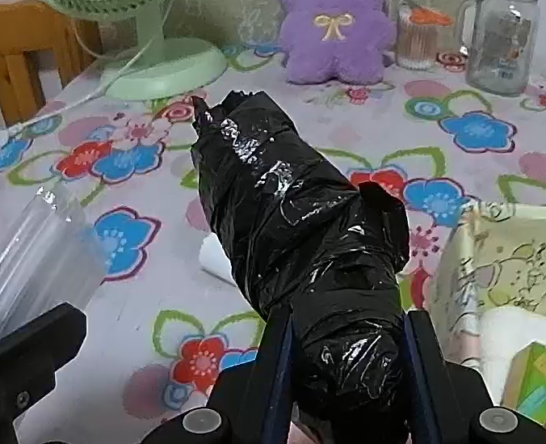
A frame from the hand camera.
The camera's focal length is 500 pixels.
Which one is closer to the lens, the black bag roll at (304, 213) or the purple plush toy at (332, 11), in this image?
The black bag roll, I think.
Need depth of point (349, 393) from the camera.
It's 9.6 centimetres away.
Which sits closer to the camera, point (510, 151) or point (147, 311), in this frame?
Point (147, 311) is nearer.
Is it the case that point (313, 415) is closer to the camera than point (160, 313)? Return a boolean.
true
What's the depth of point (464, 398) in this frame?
It's roughly 8.6 centimetres from the lens.
